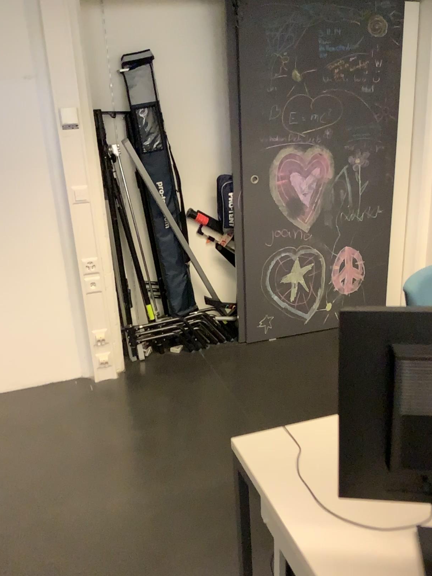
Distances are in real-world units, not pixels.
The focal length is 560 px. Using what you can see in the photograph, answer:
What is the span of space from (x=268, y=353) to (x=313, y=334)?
406 millimetres

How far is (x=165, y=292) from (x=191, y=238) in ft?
1.29

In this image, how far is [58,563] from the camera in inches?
78.4

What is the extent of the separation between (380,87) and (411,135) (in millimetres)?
374

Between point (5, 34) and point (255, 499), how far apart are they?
2389 millimetres

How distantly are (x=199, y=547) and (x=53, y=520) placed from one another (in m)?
0.60

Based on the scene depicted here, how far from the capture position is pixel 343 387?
2.98 feet

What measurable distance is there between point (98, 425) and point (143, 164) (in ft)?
4.85

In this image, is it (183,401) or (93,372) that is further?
(93,372)

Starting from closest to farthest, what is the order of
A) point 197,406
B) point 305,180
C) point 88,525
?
1. point 88,525
2. point 197,406
3. point 305,180

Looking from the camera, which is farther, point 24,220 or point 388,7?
point 388,7

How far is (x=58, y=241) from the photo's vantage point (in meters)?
3.08

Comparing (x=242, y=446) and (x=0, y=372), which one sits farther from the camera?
(x=0, y=372)

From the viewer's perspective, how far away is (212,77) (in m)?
3.40

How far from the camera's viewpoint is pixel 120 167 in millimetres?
3222

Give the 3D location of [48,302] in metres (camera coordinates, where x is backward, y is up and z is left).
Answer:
(-3.17, -0.08, 0.94)

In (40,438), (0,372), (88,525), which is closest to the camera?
(88,525)

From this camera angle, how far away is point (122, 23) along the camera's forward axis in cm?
316

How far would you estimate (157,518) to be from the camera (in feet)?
7.17

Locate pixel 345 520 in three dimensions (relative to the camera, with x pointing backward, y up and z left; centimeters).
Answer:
(-112, -46, -26)

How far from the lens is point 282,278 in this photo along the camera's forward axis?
3.60 m

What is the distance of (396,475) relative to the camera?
3.07 ft

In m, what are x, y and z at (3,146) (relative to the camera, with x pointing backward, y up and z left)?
(-2.84, 0.71, 1.07)
